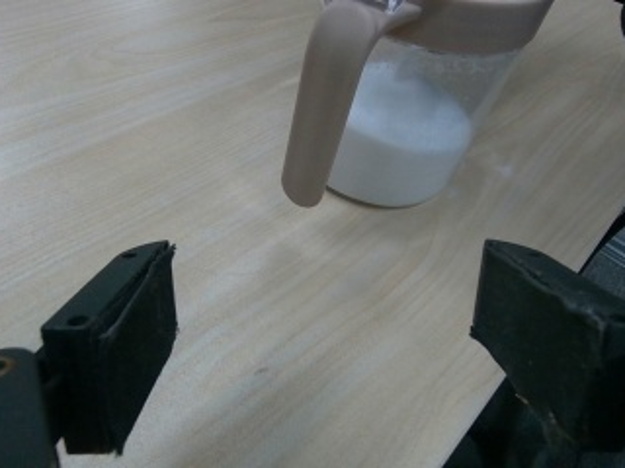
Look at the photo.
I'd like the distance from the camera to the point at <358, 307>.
16.2 centimeters
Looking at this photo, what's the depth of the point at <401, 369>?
14.9 centimeters
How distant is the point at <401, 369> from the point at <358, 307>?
2.7 centimeters
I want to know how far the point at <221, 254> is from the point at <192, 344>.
3.9 centimeters
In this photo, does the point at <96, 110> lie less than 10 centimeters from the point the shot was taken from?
nope
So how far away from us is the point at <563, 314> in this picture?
7.2 centimeters
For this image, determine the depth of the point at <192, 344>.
14.2 centimeters
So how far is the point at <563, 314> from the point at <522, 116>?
23.1 centimeters
